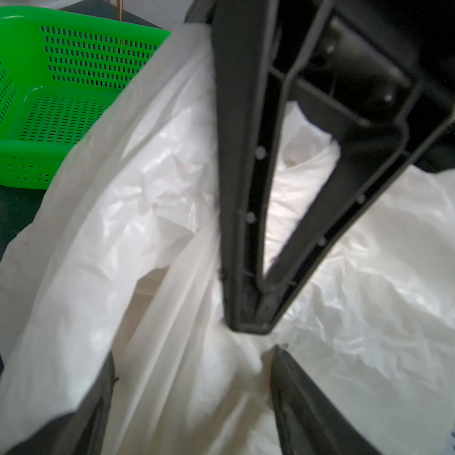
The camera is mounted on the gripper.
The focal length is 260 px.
from the fingertips, is the green tray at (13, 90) under 24 cm away Answer: no
from the fingertips, is the bag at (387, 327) under 5 cm away Answer: no
